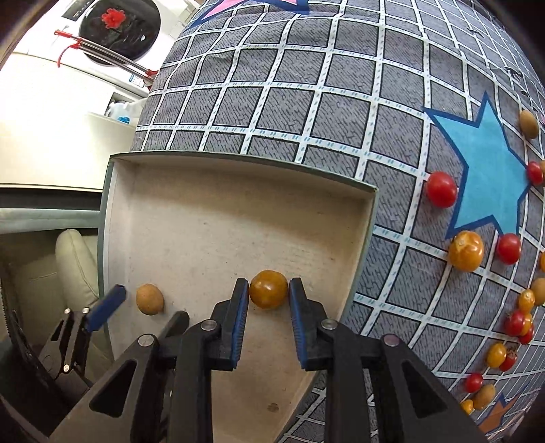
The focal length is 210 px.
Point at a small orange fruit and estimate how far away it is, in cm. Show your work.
Pixel: (268, 288)
Edge pixels: (268, 269), (268, 309)
Size in pixels = 309 - 269 = 40 px
Real size ≈ 2.3 cm
Depth = focal length · real size / size in pixels = 210 · 2.3 / 40 = 12.1 cm
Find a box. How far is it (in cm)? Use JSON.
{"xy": [204, 222], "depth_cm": 14.8}
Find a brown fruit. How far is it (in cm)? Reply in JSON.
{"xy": [150, 299], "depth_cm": 14.7}
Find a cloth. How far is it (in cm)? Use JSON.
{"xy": [273, 102], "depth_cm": 13.0}
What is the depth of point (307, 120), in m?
0.123
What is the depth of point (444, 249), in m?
0.097
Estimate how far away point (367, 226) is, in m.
0.086
